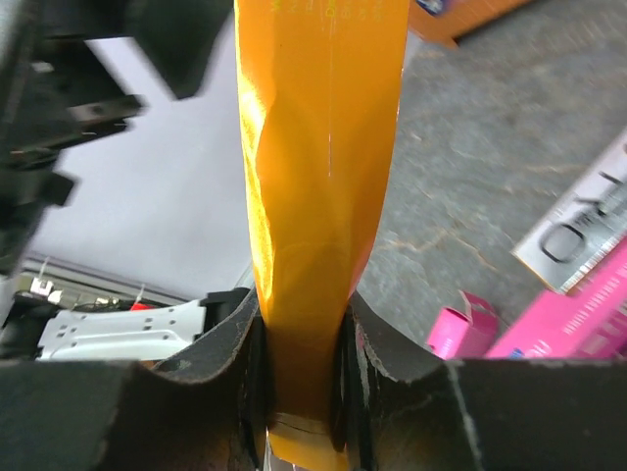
Question: Tell me how far into the scene the surface at (332, 257) sits, measured from the camera. Give it in inches. Just the number.
Answer: 4

Question: Estimate the distance from the camera to the surface at (457, 94). Give it in inches. Just the number.
Answer: 18

Question: What is the depth value of the surface at (285, 367)? Give it in inches. Just the number.
Answer: 4

Question: Estimate how far from the lens the surface at (554, 276) is. Give it in inches. Just the number.
Answer: 10

Question: Taking the surface at (169, 76) as the reference, how far behind it is the surface at (467, 237) in depth? Give it in inches. Just the number.
Answer: 6

